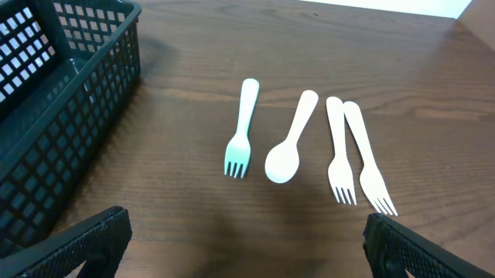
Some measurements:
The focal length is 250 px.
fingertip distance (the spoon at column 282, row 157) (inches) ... 6.9
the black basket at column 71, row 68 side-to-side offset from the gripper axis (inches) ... 8.7 to the left
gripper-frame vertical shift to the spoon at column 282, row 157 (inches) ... 2.3 down
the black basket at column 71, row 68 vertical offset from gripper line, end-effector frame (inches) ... 0.8 up
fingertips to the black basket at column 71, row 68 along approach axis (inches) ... 9.8
